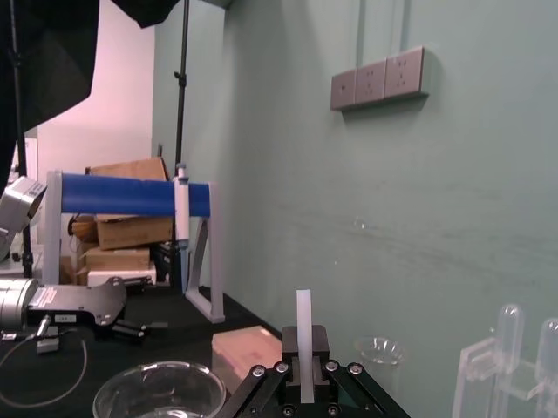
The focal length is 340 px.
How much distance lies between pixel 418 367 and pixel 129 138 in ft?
7.83

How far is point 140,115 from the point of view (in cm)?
247.7

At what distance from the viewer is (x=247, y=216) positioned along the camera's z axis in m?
1.34

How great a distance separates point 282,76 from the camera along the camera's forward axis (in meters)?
1.15

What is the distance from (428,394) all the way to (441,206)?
0.39 m

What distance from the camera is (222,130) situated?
152.2cm

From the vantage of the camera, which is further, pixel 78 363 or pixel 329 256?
pixel 329 256

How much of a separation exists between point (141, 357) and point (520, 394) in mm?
501

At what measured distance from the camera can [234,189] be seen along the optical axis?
4.667ft

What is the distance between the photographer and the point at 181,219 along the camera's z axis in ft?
2.10

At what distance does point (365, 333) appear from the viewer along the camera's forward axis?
0.84 meters

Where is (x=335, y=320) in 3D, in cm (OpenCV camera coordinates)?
(14.3, 28.6, 92.9)

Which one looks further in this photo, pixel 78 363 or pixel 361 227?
pixel 361 227

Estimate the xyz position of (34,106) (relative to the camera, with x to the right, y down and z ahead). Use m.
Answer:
(-0.798, -0.348, 1.094)

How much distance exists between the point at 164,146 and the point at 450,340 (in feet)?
6.84

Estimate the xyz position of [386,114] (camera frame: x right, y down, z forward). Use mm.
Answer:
(241, -232, 792)

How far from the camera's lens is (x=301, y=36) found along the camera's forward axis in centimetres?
105.9

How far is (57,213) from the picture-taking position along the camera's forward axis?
21.06 inches

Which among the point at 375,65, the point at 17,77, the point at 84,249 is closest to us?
the point at 375,65

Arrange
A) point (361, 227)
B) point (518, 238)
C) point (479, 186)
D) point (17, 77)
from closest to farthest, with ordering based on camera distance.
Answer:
1. point (518, 238)
2. point (479, 186)
3. point (361, 227)
4. point (17, 77)

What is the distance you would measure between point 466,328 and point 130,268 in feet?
5.11

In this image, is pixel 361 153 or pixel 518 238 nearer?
pixel 518 238

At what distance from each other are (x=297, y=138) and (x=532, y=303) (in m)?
0.74
